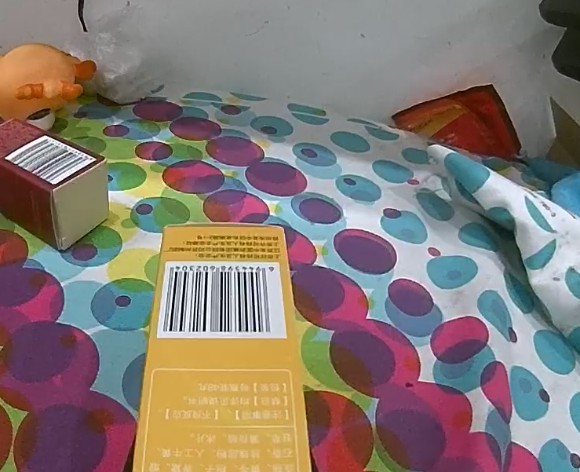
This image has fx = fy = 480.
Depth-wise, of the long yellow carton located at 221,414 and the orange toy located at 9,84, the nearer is the long yellow carton.
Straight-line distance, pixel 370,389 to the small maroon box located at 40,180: 124 mm.
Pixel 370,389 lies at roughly 138 mm from the camera.
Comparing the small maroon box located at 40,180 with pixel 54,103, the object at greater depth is pixel 54,103.
